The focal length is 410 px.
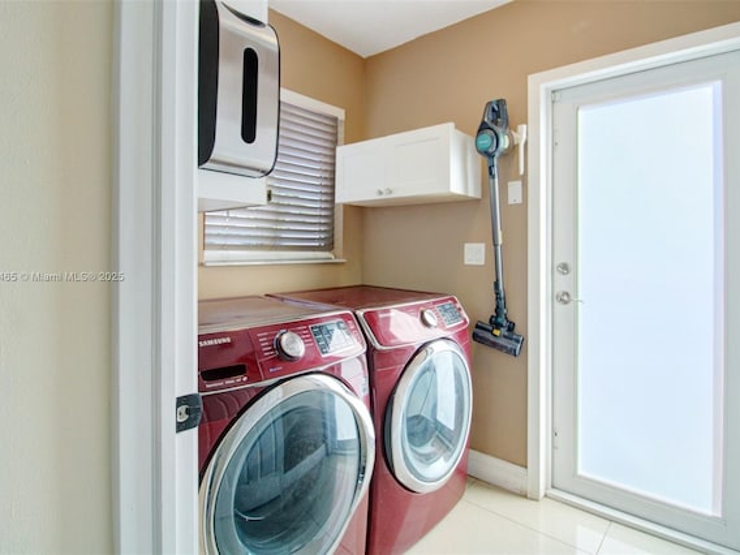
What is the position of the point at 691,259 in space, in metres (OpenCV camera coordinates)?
(1.38, -0.08, 1.75)

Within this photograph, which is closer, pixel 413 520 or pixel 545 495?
pixel 413 520

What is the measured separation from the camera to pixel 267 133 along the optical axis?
1.12 metres

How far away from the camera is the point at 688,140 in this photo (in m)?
1.75

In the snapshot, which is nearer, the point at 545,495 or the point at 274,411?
the point at 274,411

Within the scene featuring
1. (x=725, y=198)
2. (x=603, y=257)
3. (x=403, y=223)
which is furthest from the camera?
(x=403, y=223)

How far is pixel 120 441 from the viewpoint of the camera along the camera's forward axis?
0.59m

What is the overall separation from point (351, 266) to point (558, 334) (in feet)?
4.27

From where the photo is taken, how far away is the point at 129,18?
59cm

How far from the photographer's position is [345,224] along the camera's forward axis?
2654mm

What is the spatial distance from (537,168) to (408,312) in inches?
39.4

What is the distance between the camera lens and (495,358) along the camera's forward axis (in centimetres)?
221

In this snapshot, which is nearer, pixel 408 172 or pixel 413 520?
pixel 413 520

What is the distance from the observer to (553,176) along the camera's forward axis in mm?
2085

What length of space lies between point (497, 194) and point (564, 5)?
3.06 feet

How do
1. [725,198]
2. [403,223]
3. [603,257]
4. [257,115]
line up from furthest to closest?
[403,223], [603,257], [725,198], [257,115]

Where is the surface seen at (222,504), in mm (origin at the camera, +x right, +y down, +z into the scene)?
(-392, 603, 1092)

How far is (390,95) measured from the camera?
264cm

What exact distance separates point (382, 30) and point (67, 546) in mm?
2644

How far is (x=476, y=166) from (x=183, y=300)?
187cm

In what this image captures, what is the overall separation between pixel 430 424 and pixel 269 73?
1499 millimetres

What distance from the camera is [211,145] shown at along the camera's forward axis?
1.01m

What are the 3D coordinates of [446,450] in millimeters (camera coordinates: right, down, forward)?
(352, 796, 1888)
